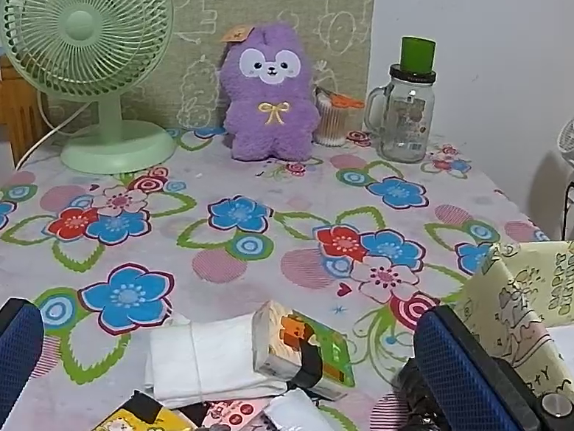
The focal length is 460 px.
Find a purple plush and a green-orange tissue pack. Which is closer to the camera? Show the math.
Purple plush: at (269, 92), depth ≈ 64.1 cm
Green-orange tissue pack: at (306, 350), depth ≈ 28.1 cm
Depths: 28.1 < 64.1
Answer: green-orange tissue pack
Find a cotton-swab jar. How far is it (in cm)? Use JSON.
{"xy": [334, 122], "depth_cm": 70.2}
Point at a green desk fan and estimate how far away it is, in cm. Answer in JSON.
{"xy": [91, 55], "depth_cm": 50.5}
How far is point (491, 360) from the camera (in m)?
0.078
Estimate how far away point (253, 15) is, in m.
0.708
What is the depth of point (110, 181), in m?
0.590
